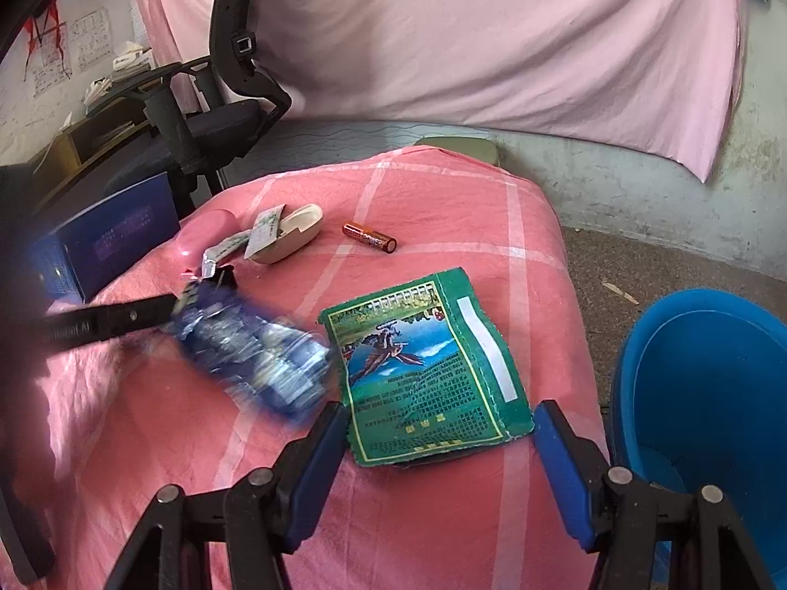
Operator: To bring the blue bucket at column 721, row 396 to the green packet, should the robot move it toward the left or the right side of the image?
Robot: left
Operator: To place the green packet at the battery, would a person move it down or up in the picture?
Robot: up
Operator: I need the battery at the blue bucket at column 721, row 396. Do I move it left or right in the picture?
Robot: right
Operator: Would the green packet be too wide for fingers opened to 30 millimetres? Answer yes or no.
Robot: yes
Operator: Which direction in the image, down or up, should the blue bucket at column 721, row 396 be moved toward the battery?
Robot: up
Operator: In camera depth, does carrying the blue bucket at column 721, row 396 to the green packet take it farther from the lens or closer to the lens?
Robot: closer
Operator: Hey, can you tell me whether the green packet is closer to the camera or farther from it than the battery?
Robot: closer
